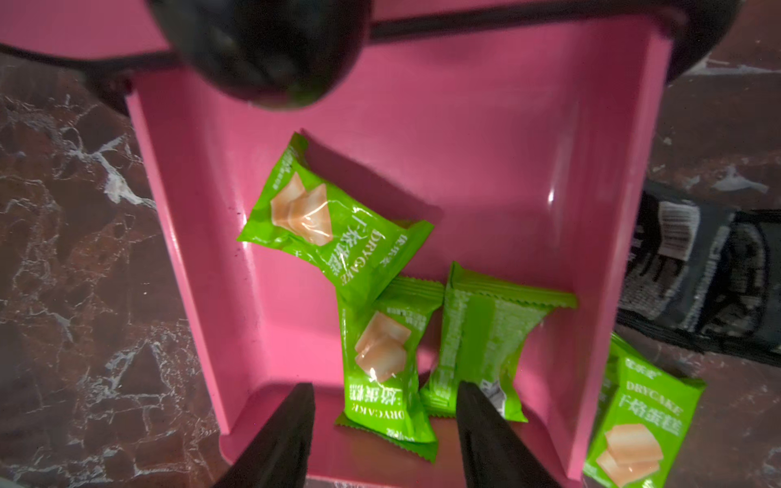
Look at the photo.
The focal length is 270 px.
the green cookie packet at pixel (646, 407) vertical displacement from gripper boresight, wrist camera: Down by 5.2cm
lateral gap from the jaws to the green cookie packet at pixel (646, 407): Right by 14.0cm
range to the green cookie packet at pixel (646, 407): 14.6cm
